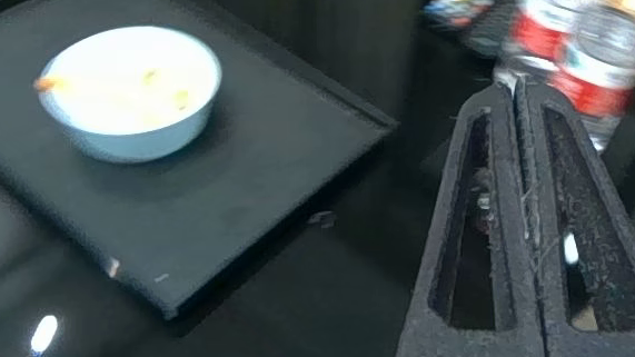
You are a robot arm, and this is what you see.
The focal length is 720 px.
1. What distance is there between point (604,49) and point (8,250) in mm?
447 millimeters
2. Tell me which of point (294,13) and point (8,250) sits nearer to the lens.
Point (8,250)
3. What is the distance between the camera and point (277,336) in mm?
489 millimeters
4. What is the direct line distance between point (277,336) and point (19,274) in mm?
171 millimeters
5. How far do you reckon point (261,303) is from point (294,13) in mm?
342 millimeters
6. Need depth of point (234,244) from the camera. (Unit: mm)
534 millimeters
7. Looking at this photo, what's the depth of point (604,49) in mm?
525 millimeters
